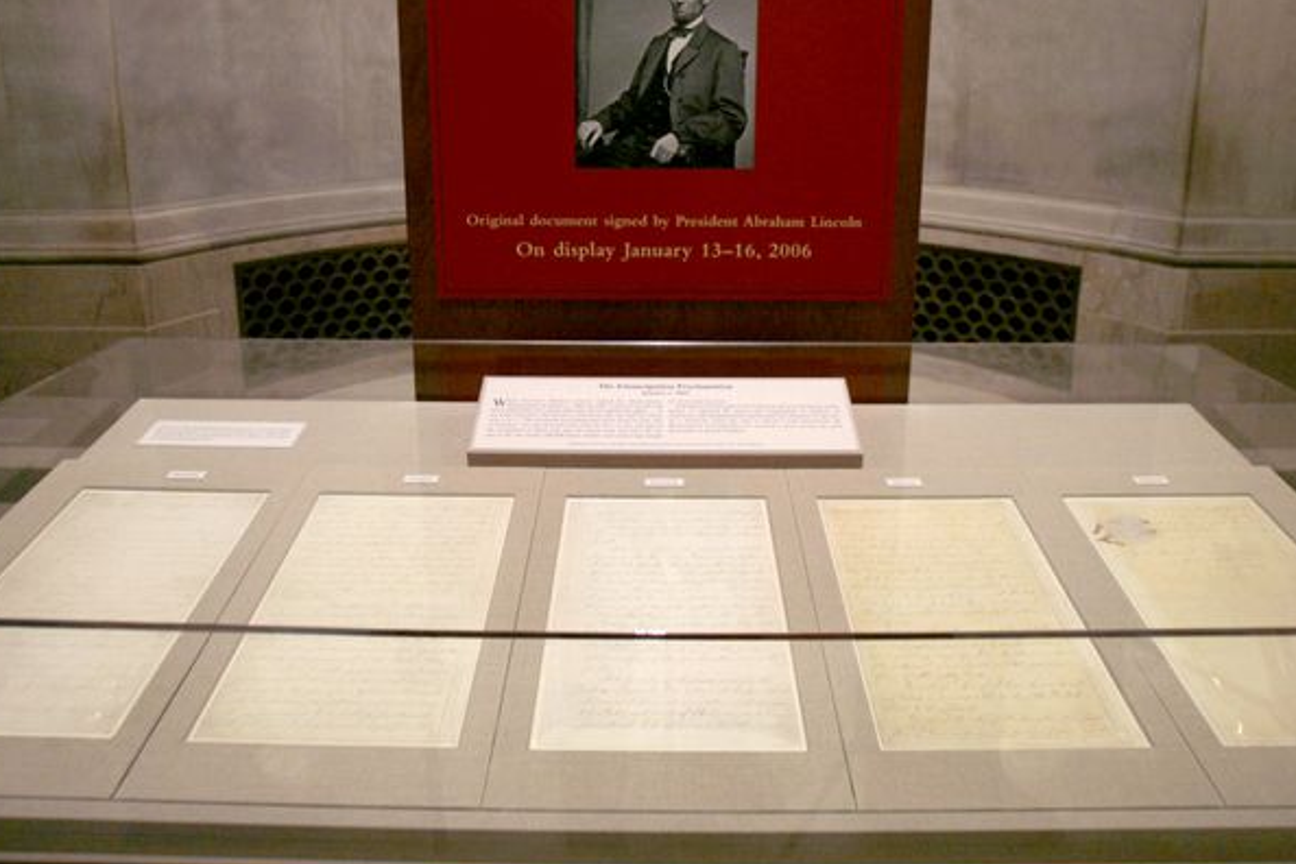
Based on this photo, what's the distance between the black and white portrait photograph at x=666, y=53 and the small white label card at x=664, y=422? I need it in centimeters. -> 55.5 cm
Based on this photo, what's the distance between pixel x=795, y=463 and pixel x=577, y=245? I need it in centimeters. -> 48.4 cm
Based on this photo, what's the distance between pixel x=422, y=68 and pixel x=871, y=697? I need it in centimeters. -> 109.1 cm
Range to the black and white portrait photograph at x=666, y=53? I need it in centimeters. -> 169.9 cm
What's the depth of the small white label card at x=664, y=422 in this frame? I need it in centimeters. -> 165.8 cm
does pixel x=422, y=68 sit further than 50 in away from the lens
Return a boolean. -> true
